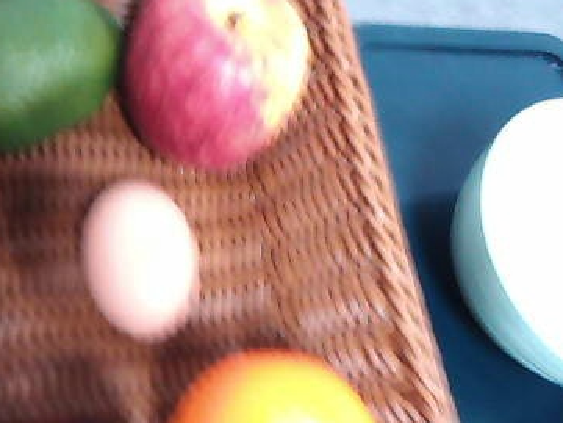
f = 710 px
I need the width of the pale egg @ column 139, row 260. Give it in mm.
I'd put it at 43 mm.
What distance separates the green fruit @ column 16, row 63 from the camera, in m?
The depth is 0.25 m.
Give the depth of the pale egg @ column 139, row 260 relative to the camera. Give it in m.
0.26 m from the camera.
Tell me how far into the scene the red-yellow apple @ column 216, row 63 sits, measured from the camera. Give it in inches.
I'd say 10 in.
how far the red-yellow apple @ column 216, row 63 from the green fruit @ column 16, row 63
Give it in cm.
Around 7 cm, point to point.
